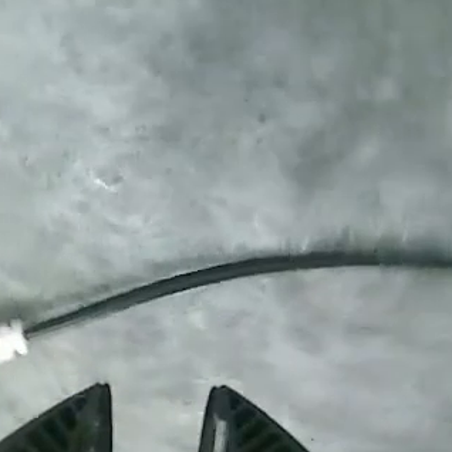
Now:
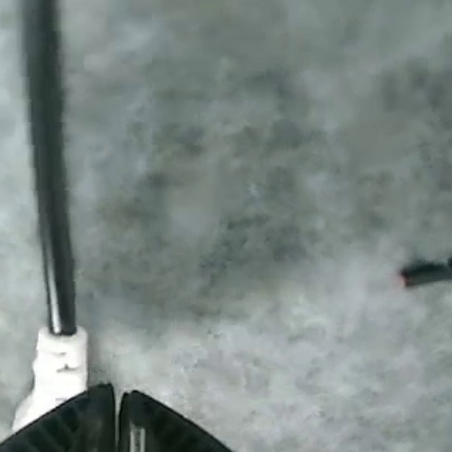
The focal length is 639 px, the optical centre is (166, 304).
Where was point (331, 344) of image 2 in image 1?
[451, 357]
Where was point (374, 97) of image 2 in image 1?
out of view
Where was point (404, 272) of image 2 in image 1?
out of view
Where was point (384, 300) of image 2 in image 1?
out of view
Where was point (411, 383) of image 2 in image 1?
out of view
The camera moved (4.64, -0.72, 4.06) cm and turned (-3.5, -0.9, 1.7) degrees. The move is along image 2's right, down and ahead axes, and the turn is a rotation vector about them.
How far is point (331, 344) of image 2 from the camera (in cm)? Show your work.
Match in image 1: (451, 357)
Lens distortion: small
Corrected for the turn = (451, 357) rotated by (3.5, 0.9, -1.7) degrees = (463, 309)
Parallax in x = 463 - 331 = 132 px
Pixels from centre = 463 - 166 = 297 px
Depth = (focal length * move right - pixels from centre * move ahead) / parallax = (639 * 4.64 - 297 * 4.06) / 132 = (2964.96 - 1205.82) / 132 = 1759.14 / 132 = 13.3 cm
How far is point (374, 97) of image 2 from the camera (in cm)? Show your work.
Match in image 1: out of view, so can't triangulate
Depth by eye ~ 10.7 cm
